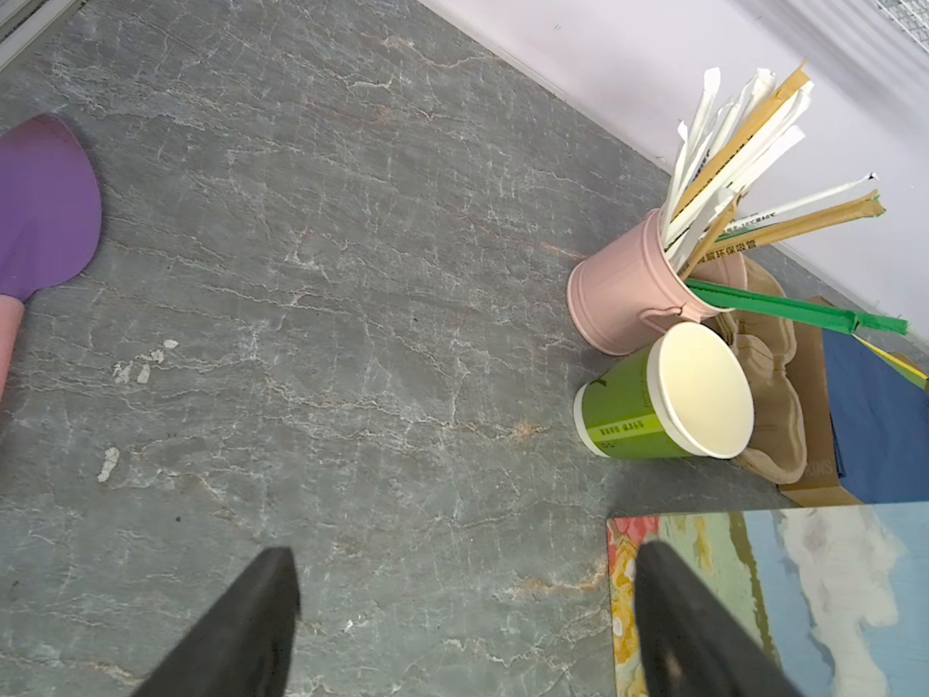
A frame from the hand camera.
**Someone meant to say 'the right one' of the purple trowel and the green paper cup, as the camera sees them, but said 'the left one' by mistake. Which did they intend, the green paper cup or the purple trowel?**
The green paper cup.

**If the purple trowel is dragged toward the green paper cup, which side of the purple trowel trails, right or left?**
Left.

**If rows were numbered upward starting from the bottom edge, which of the green paper cup or the purple trowel would be in a higher-numbered row?**
The purple trowel.

